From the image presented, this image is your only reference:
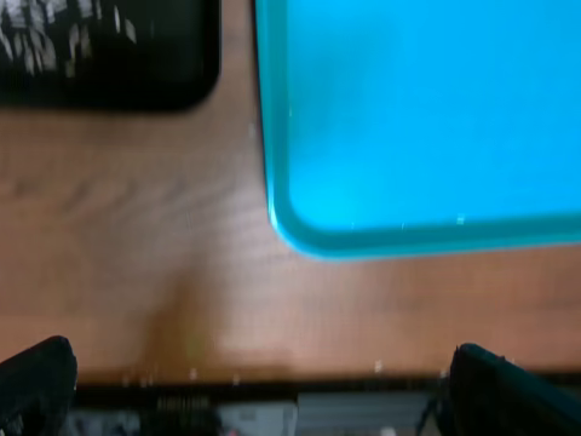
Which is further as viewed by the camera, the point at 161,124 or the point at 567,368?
the point at 567,368

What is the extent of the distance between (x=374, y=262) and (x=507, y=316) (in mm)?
147

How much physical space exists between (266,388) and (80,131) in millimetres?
277

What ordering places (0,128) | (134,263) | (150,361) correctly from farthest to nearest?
1. (150,361)
2. (134,263)
3. (0,128)

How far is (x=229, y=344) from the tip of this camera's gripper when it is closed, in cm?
25.6

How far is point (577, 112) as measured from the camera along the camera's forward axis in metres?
0.252

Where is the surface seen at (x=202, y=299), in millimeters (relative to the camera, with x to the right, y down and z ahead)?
(-69, 64, 304)

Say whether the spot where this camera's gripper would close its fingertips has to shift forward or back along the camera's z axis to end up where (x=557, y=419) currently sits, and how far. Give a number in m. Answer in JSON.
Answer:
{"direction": "back", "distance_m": 0.030}

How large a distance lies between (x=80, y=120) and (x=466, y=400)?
0.226m

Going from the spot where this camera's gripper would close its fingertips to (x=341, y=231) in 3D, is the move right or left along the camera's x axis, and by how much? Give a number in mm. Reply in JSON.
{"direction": "right", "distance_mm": 43}

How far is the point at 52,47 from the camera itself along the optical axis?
193mm

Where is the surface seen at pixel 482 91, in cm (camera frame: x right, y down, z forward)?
(11.2, -7.4, 23.8)

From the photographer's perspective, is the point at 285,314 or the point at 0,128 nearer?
the point at 0,128

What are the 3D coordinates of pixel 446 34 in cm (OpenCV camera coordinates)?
(8.4, -9.9, 21.7)

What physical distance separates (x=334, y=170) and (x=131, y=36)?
139 mm

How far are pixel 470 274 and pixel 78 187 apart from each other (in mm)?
296

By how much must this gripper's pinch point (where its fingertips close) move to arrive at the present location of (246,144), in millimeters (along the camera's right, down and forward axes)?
(-20, -79, 144)

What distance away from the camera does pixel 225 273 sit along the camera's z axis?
292 millimetres

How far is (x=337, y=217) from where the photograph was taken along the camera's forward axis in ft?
0.899

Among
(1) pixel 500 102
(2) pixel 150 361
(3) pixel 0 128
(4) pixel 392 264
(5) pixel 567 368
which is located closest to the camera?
(3) pixel 0 128

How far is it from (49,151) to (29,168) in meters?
0.018

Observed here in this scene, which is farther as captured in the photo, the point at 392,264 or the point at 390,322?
the point at 390,322

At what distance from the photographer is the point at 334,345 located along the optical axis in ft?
1.148

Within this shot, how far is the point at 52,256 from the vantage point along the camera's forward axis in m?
0.265

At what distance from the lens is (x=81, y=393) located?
0.324 meters

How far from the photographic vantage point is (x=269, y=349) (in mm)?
343

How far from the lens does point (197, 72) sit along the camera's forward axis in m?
0.209
